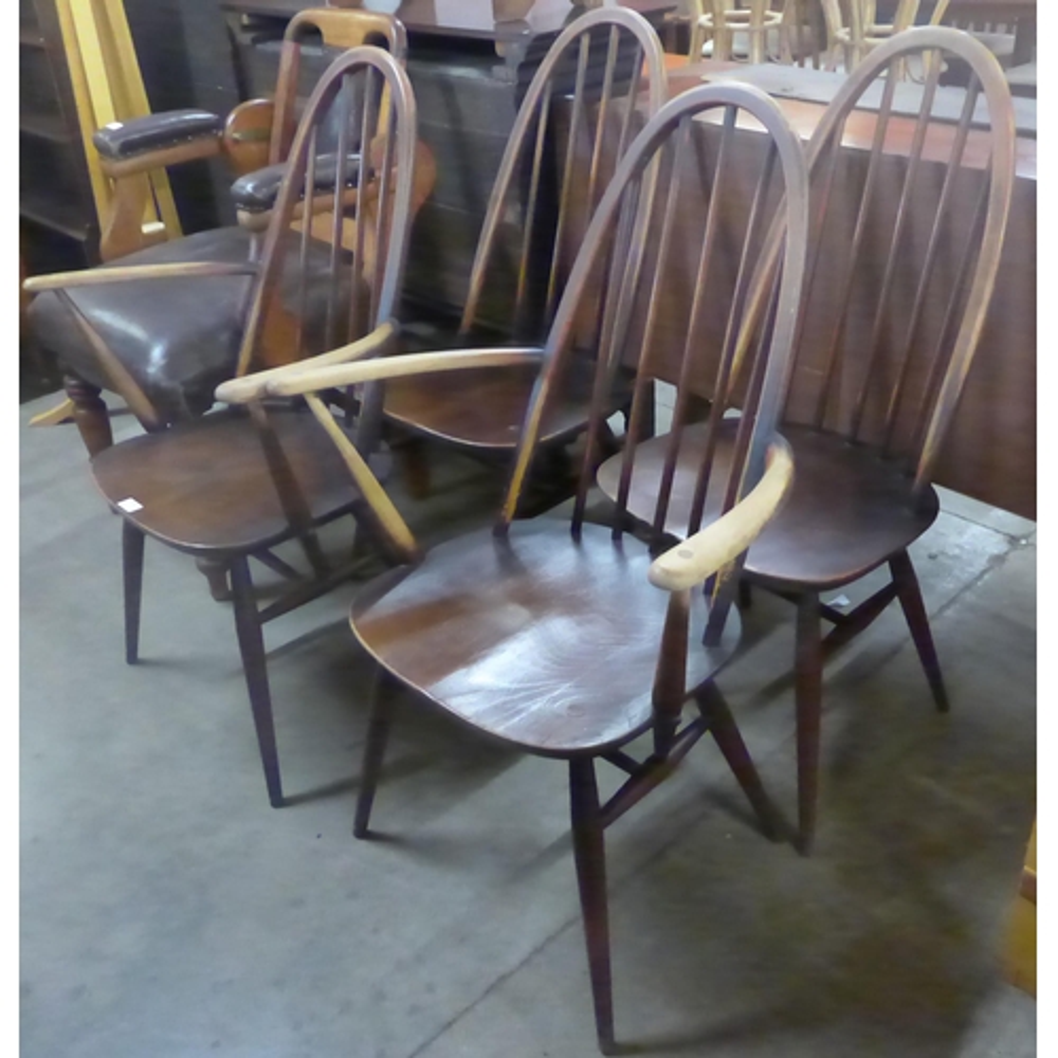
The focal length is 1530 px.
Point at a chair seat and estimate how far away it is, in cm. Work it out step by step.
Location: (534, 633)
Endpoints: (352, 612), (728, 654)
Size in the image = √((728 − 352)² + (654 − 612)²) = 378 px
True size ≈ 42.4 cm
Distance from the camera = focal length × true size / size in the image = 1530 × 42.4 / 378 = 171.6 cm
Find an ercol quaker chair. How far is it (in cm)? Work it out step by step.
Location: (599, 585)
Endpoints: (599, 1042), (718, 85)
Size in the image = √((718 − 599)² + (1042 − 85)²) = 964 px
True size ≈ 107.2 cm
Distance from the camera = focal length × true size / size in the image = 1530 × 107.2 / 964 = 170.1 cm
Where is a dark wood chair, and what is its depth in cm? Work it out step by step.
Location: (853, 384)
Endpoints: (803, 847), (955, 34)
Size in the image = √((955 − 803)² + (847 − 34)²) = 827 px
True size ≈ 100.9 cm
Distance from the camera = focal length × true size / size in the image = 1530 × 100.9 / 827 = 186.7 cm
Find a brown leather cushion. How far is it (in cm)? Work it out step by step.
Location: (178, 318)
Endpoints: (47, 348), (343, 284)
Size in the image = √((343 − 47)² + (348 − 284)²) = 303 px
True size ≈ 44.5 cm
Distance from the camera = focal length × true size / size in the image = 1530 × 44.5 / 303 = 224.7 cm
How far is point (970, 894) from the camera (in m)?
1.859
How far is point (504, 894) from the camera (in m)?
1.902
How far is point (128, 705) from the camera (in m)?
2.243
